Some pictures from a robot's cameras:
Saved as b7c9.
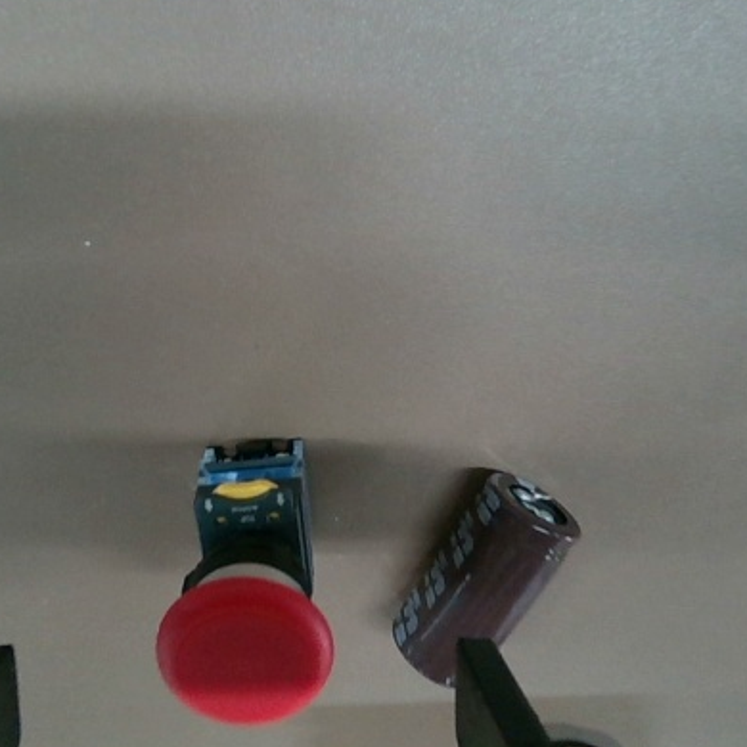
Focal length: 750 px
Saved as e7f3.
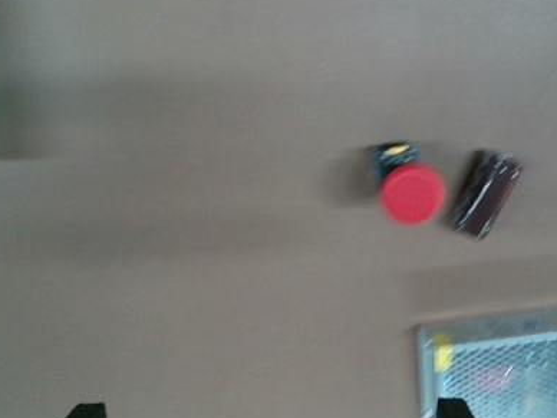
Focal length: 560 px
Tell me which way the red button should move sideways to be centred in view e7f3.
Left

